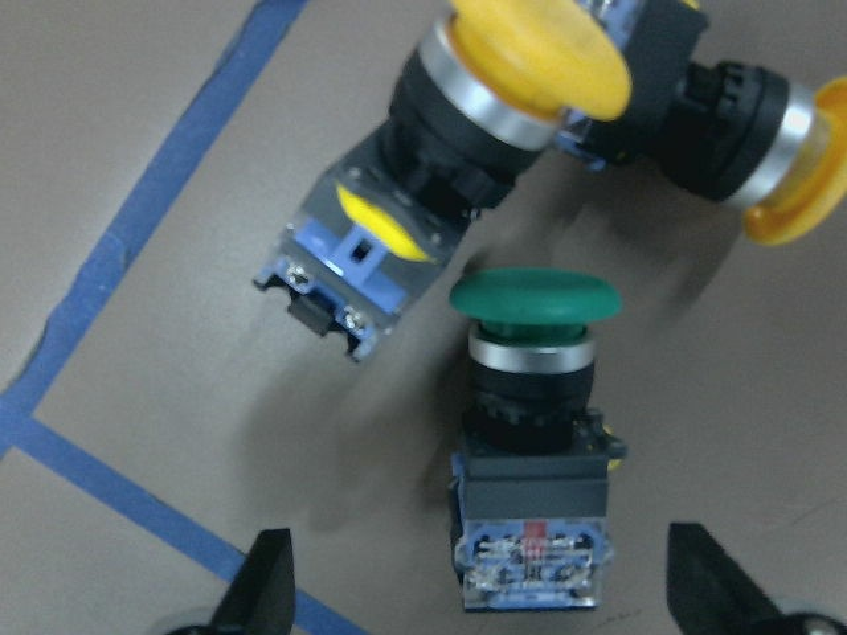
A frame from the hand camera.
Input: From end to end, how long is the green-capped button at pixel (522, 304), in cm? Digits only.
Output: 3.6
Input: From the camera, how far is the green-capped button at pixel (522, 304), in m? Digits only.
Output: 0.127
